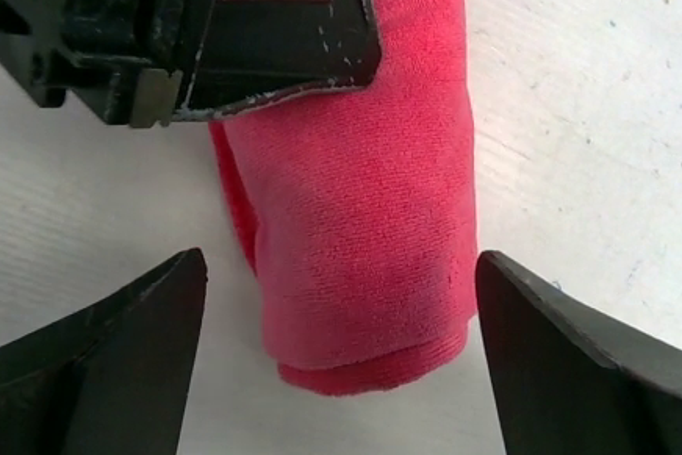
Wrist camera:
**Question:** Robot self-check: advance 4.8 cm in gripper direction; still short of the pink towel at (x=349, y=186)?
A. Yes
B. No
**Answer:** B. No

